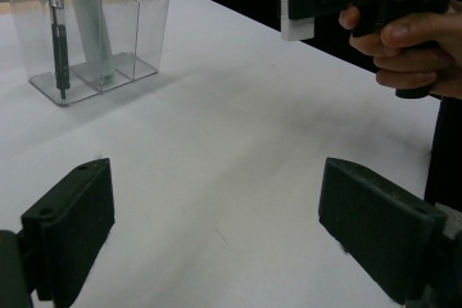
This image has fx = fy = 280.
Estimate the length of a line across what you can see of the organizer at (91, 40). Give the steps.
Physical size ≈ 13.2 cm
Edge pixels: (22, 53), (161, 53)
Apparent size = 161 - 22 = 139 px
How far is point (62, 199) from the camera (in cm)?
6.7
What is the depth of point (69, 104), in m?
0.25
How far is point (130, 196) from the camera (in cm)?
19.2
